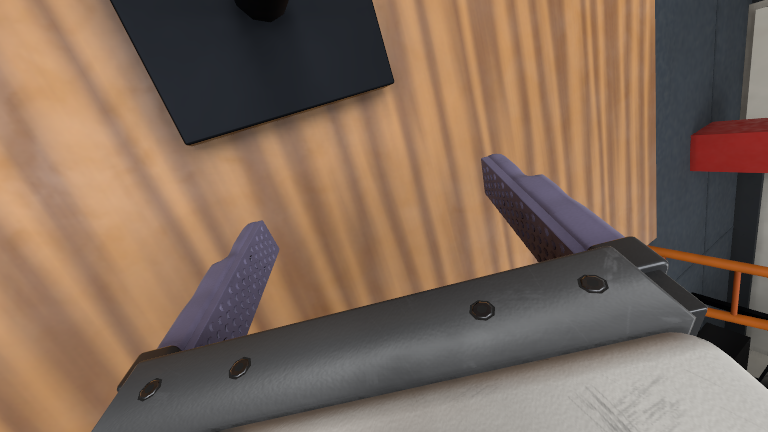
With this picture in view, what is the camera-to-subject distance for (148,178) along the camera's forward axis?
0.228 metres

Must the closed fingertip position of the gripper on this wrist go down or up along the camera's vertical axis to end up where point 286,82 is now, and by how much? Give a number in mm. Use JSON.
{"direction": "up", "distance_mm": 100}

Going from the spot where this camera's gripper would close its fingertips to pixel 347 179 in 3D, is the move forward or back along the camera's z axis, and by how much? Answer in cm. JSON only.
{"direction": "forward", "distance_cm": 14.6}

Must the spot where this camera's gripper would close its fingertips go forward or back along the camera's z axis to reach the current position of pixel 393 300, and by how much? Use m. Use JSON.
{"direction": "back", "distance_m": 0.087}

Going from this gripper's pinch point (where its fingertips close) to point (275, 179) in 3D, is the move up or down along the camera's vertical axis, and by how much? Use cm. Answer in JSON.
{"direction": "up", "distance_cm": 2.8}

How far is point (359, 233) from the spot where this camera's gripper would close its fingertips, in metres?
0.165

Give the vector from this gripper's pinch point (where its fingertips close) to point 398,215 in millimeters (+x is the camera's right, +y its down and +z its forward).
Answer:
(21, 4, 179)

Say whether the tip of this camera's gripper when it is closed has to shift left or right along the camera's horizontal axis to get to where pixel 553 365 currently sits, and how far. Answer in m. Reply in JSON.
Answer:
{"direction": "right", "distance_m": 0.031}

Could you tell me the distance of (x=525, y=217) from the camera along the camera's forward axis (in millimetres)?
105

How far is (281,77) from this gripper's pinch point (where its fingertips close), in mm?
151

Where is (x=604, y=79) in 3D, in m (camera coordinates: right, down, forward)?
(0.331, -0.205, 0.452)

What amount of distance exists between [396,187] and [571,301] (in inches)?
10.83

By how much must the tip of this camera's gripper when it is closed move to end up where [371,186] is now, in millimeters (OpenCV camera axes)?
(-8, -26, 159)

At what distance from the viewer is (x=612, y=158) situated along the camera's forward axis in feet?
1.625

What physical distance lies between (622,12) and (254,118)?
21.54 inches

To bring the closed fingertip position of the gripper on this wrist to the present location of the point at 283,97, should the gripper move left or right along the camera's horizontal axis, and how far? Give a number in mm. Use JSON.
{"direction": "left", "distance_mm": 74}

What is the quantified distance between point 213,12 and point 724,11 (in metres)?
3.727

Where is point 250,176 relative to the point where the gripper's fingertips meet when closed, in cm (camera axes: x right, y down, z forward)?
(-11.0, -2.9, 10.7)

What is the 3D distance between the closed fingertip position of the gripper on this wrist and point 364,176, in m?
0.158

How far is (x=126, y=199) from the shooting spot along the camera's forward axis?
0.224m
